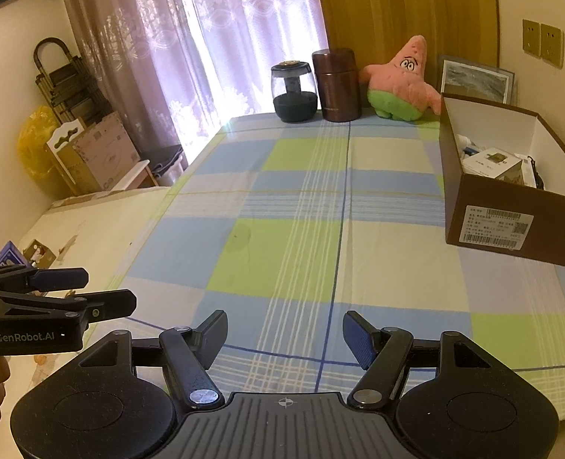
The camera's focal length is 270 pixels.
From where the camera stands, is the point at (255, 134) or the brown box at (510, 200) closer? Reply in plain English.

Between the point at (255, 134) and the brown box at (510, 200), the one closer to the camera is the brown box at (510, 200).

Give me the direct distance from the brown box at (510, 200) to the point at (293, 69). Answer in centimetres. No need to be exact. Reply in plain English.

Measured point to point, the brown box at (510, 200) and the point at (293, 69) are 59 cm apart.

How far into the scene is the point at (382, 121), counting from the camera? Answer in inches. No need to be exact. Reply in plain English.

The point at (382, 121) lies at roughly 26 in from the camera.

